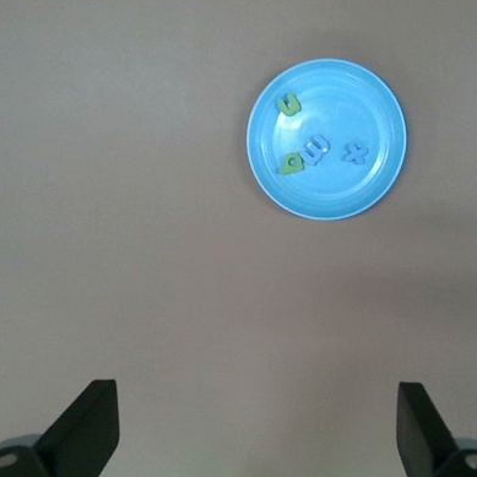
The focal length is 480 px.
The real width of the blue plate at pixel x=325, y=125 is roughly 20 cm.
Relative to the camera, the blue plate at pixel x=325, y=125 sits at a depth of 62 cm.
